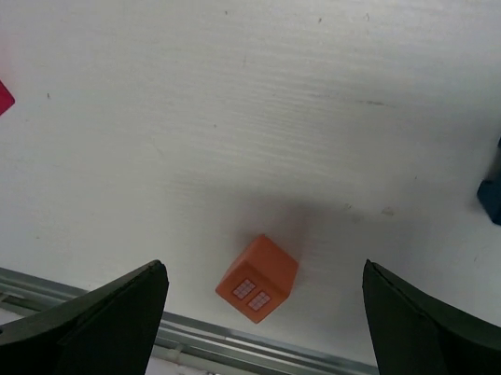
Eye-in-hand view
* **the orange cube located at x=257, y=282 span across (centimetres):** 3.1
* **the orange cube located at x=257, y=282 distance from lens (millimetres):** 181
